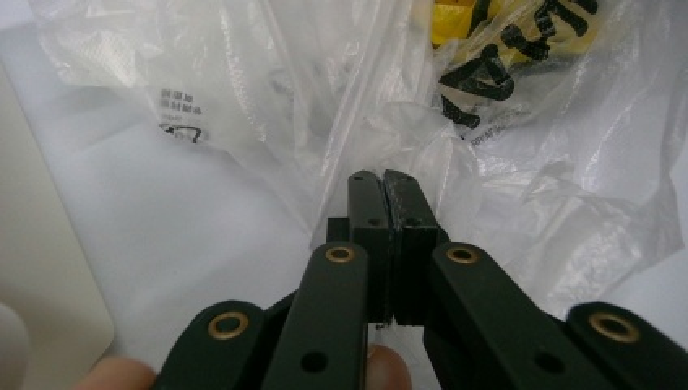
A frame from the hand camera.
Let me know the depth of the surface at 421,257. I need it in centimeters.
Answer: around 7.9 cm
